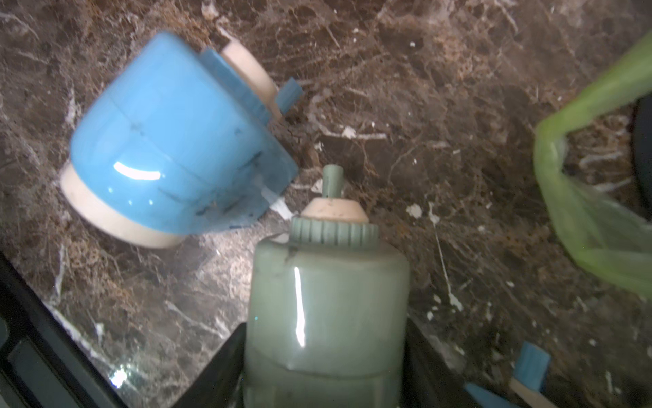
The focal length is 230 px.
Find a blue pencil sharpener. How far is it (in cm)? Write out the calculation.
Location: (180, 165)
Edges: (120, 239), (255, 59)
Apparent size = sqrt((255 - 120)^2 + (239 - 59)^2) = 225 px
Real size ≈ 8.1 cm
Depth = focal length * real size / apparent size = 230 * 8.1 / 225 = 8.3 cm
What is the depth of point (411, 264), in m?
0.143
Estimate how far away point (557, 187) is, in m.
0.101
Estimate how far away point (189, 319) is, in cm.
15.5
